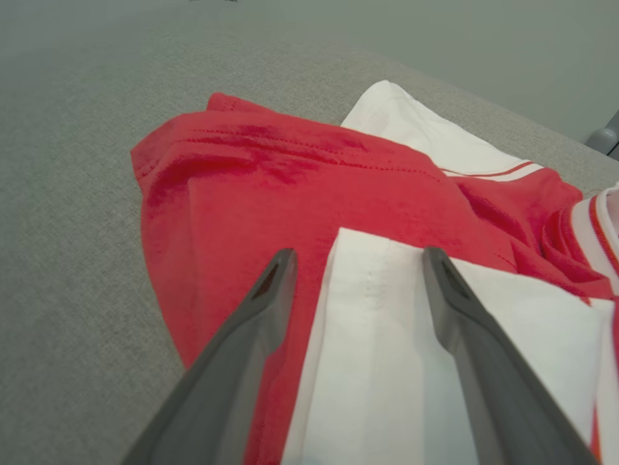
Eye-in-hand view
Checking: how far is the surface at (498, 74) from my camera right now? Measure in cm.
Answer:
54.8 cm
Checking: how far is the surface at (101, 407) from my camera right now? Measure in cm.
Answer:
14.5 cm
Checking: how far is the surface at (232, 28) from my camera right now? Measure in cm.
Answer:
36.2 cm
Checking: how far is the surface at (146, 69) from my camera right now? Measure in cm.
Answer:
30.4 cm
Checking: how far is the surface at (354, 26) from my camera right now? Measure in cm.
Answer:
64.5 cm
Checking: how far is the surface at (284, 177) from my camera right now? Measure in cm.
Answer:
14.8 cm
